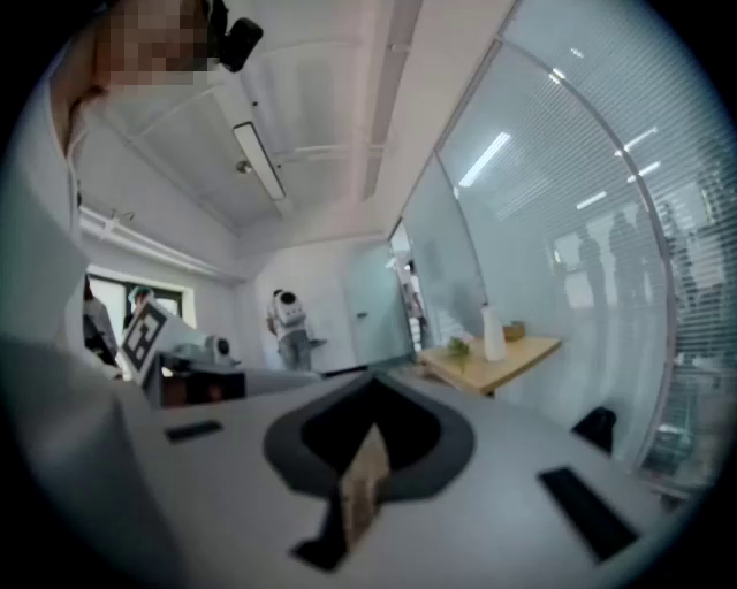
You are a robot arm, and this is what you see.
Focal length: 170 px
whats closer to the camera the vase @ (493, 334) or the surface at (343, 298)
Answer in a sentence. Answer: It's the vase @ (493, 334).
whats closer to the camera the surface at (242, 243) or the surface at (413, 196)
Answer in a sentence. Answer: It's the surface at (413, 196).
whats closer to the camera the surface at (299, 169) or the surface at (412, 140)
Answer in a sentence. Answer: It's the surface at (412, 140).
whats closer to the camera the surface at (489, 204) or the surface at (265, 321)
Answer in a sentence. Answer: It's the surface at (489, 204).
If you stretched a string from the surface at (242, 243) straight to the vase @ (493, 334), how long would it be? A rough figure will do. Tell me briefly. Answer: Just about 4.4 m.
